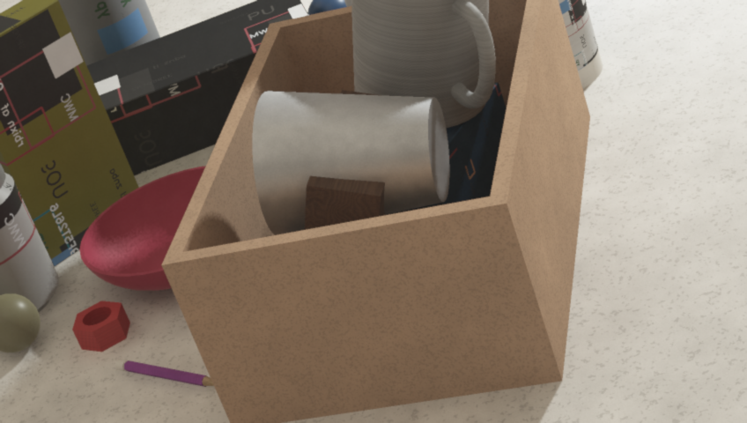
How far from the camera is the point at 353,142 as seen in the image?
1.025 meters

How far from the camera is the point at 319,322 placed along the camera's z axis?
100.1 cm

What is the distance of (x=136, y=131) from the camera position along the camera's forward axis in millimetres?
1371

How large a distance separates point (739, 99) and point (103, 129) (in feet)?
1.492

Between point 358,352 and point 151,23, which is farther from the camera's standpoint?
point 151,23

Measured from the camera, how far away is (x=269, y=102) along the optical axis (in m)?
1.048

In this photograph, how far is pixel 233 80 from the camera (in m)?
1.370

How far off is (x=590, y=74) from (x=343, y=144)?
31.8cm

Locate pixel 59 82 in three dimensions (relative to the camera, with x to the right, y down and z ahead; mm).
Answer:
(-224, -92, 1269)

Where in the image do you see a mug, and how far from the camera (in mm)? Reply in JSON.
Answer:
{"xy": [425, 52], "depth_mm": 1088}

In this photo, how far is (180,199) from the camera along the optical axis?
4.225 feet

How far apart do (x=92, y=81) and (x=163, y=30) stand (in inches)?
13.74

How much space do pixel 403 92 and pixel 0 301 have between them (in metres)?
0.312

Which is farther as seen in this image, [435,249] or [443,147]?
[443,147]

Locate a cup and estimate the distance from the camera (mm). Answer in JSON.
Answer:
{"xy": [347, 150], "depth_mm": 1025}

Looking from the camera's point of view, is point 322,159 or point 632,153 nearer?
point 322,159

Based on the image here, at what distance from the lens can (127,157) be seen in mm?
1378

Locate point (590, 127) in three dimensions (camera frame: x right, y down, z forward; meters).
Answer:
(0.150, -0.058, 1.233)

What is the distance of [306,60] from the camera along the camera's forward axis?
4.084ft
